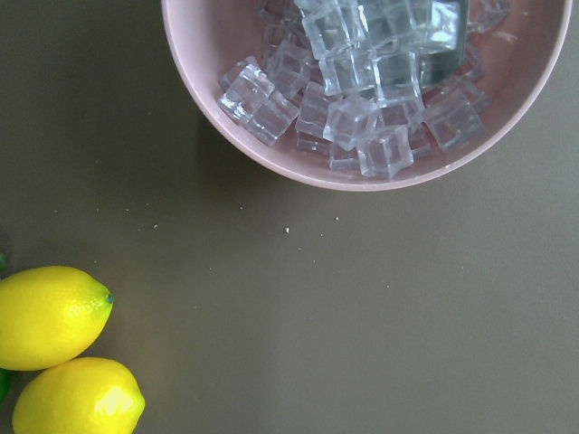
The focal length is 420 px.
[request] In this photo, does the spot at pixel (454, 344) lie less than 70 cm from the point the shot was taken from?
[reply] yes
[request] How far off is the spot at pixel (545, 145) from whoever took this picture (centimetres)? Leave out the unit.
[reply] 29.6
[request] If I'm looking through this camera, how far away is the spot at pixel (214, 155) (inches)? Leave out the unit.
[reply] 12.2
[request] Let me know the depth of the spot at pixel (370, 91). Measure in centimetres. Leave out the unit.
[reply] 22.4
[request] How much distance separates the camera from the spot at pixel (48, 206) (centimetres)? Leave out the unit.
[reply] 31.8
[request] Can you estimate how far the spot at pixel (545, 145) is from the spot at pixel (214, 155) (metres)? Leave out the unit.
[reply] 0.237
